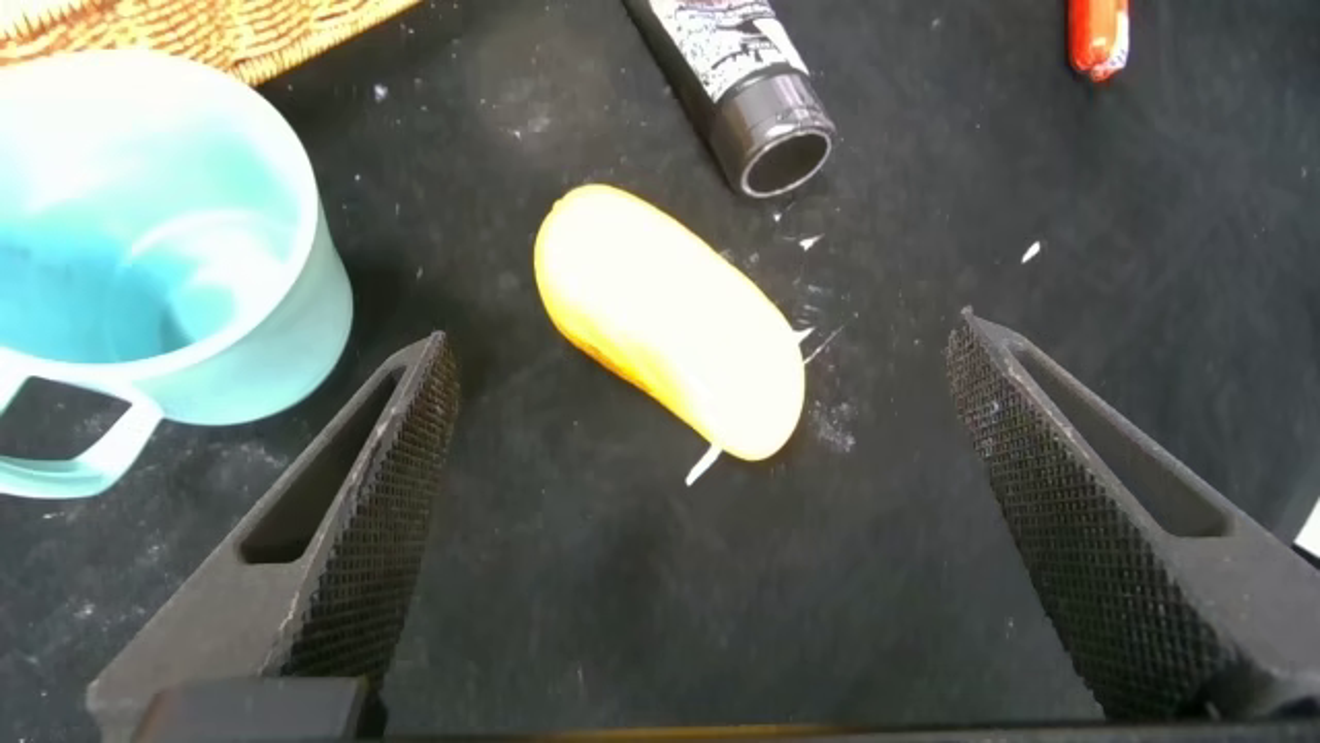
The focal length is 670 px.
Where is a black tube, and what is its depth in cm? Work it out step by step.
Pixel: (716, 40)
Endpoints: (684, 108), (793, 46)
Size in the image = sqrt((793 - 684)**2 + (108 - 46)**2) = 125 px
True size ~ 5.2 cm
Depth = focal length * true size / size in the image = 670 * 5.2 / 125 = 27.9 cm
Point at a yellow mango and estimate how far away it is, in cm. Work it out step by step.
Pixel: (652, 306)
Endpoints: (543, 224), (800, 408)
Size in the image = sqrt((800 - 543)**2 + (408 - 224)**2) = 316 px
True size ~ 11.4 cm
Depth = focal length * true size / size in the image = 670 * 11.4 / 316 = 24.2 cm
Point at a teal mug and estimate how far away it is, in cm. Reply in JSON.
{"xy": [176, 298], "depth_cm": 22.9}
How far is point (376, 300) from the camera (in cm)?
25.1
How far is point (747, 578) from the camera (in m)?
0.258
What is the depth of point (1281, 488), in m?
0.343
